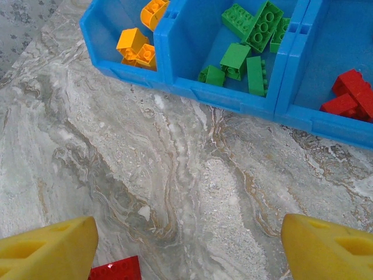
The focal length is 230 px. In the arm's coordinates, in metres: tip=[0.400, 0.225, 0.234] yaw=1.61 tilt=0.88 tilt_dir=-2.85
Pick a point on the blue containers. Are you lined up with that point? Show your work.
Blue containers: pixel (222, 99)
Spot straight below the gripper: (240, 232)
Gap right in the image ≈ -0.003 m
Gap up in the image ≈ 0.161 m
Image right, in the arm's axes = (cos(yaw), sin(yaw)) = (cos(1.61), sin(1.61)) = (-0.039, 0.999)
Image up, in the arm's axes = (-sin(yaw), cos(yaw)) = (-0.999, -0.039)
Move = gap right × image right + gap up × image up = -0.003 × (-0.039, 0.999) + 0.161 × (-0.999, -0.039) = (-0.161, -0.009) m
New position = tip + move = (0.400, 0.225) + (-0.161, -0.009) = (0.239, 0.216) m
Length of the move = √((-0.161)² + (-0.009)²) = 0.161 m
Lined up (within 0.02 m)? 0.161 ≥ 0.02, so no
